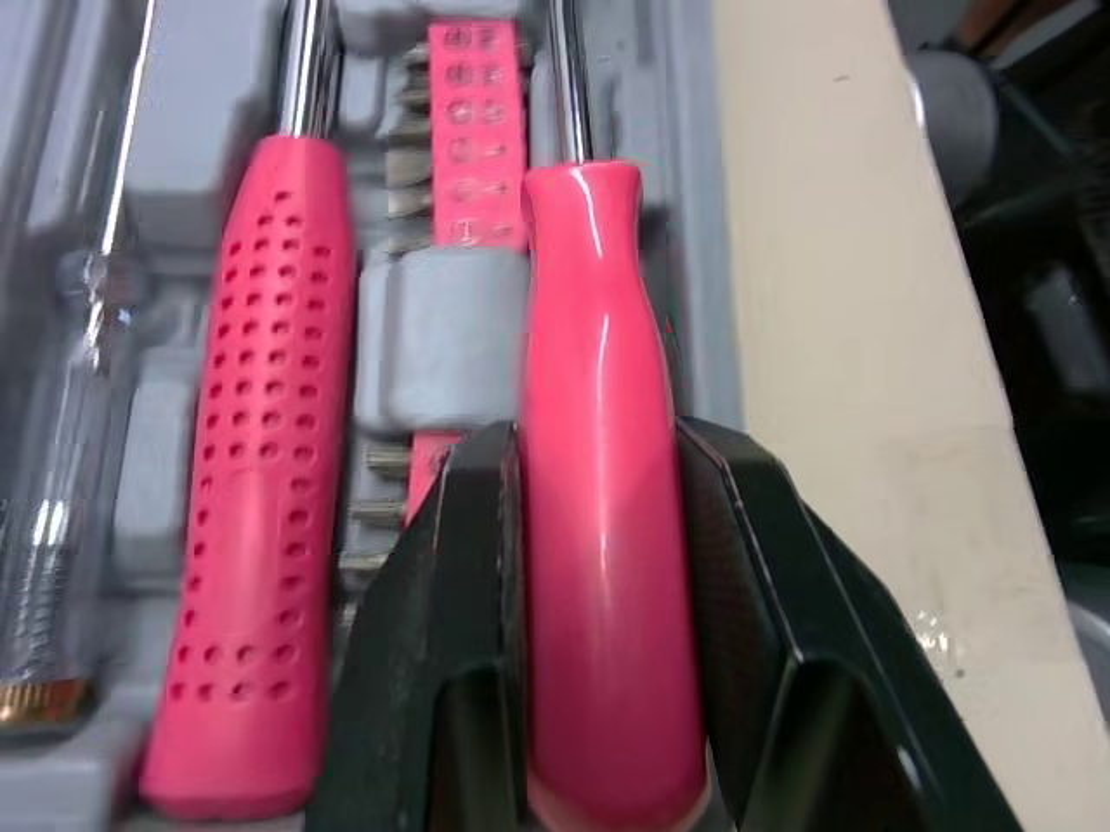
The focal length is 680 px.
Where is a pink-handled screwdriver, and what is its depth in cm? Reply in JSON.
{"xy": [236, 737], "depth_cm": 8.7}
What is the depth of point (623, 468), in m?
0.08
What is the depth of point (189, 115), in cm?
11.3
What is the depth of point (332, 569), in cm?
10.0
